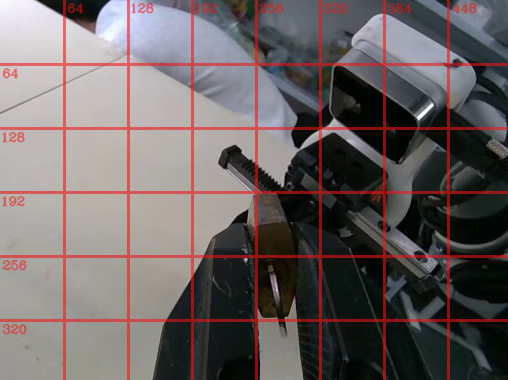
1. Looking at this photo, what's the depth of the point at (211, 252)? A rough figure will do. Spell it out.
Three inches.
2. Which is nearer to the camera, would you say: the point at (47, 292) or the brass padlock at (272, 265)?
The brass padlock at (272, 265).
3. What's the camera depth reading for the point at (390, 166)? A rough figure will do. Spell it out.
Seven inches.
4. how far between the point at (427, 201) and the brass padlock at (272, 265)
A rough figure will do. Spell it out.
Eight inches.
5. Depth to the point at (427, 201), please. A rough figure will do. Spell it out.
Eleven inches.
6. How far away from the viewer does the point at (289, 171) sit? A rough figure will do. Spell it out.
Seven inches.
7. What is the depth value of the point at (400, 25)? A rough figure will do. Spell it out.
Six inches.
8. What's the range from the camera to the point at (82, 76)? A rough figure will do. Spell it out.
Nineteen inches.
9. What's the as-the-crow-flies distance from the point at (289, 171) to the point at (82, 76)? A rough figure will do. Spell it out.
Sixteen inches.
